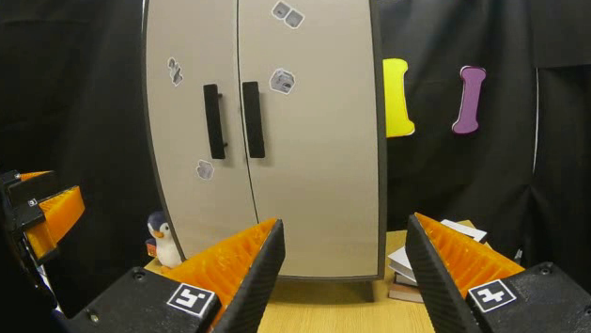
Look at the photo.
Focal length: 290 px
> Is it the case that the point at column 286, row 87 is closer to the camera than the point at column 441, row 76? Format: JSON
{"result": true}
> depth of the point at column 511, row 166
Measure in inches. Format: JSON
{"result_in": 38.3}
> the depth at the point at column 403, row 292 in inches? Format: JSON
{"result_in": 25.0}
